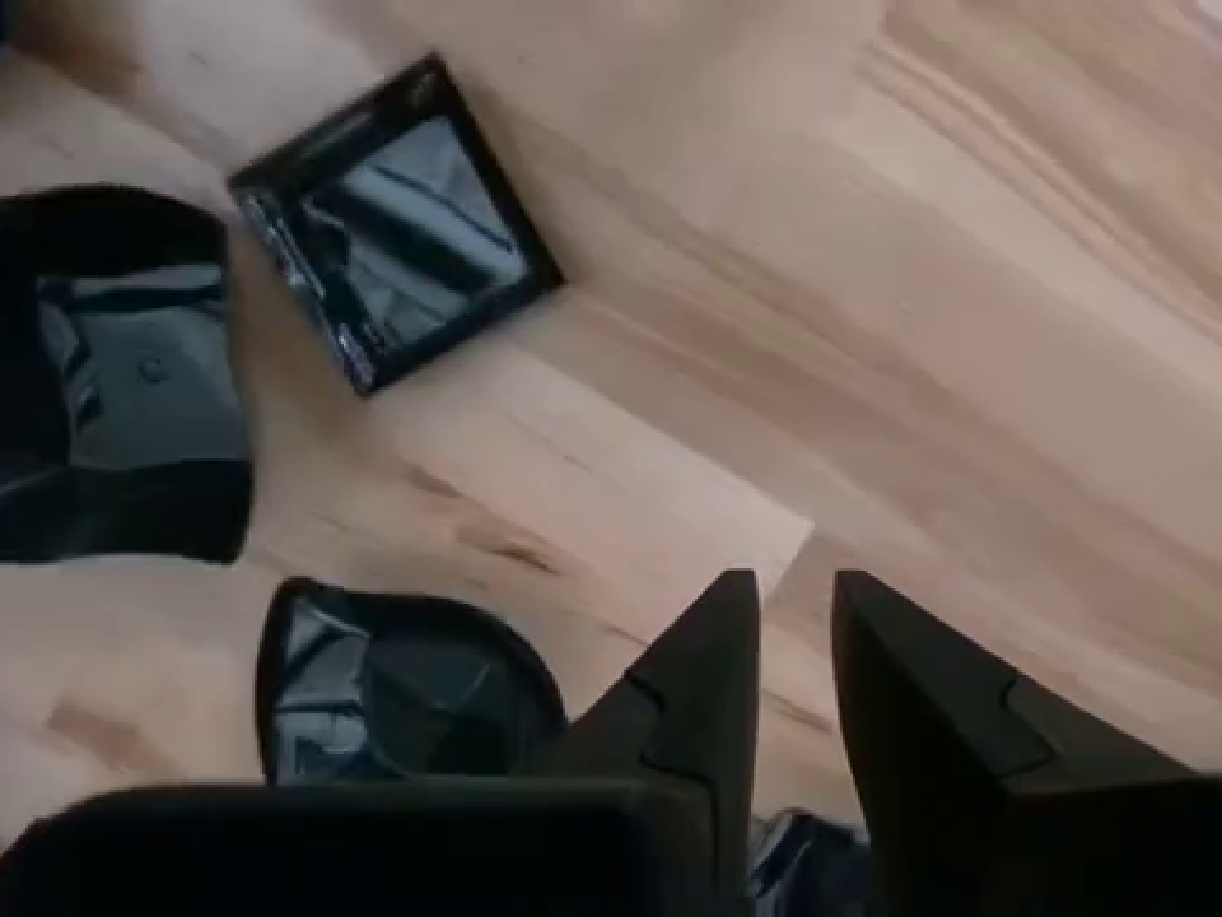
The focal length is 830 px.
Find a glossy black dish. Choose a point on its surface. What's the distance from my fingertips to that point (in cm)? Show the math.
Where the fingertips would meet: pixel (800, 600), depth ~ 10.9 cm
Glossy black dish: pixel (75, 449), depth ~ 21.4 cm
Forward = object depth - fingertip depth = 21.4 - 10.9 = 10.5 cm
Right of the fingertips ~ -18.0 cm
Down from the fingertips ~ -2.1 cm
Straight-line distance = sqrt(forward**2 + right**2 + down**2) = sqrt(10.5**2 + (-18.0)**2 + (-2.1)**2) = 20.9 cm
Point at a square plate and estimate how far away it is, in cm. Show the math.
Location: (380, 202)
Opposite edges: (331, 117), (464, 340)
Span in pixels = sqrt((464 - 331)**2 + (340 - 117)**2) = 260 px
Actual span ~ 6.1 cm
Depth = focal length * actual span / span in pixels = 830 * 6.1 / 260 = 19.5 cm
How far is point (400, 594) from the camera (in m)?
0.22
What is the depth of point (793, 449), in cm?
23.0
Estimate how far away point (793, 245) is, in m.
0.22
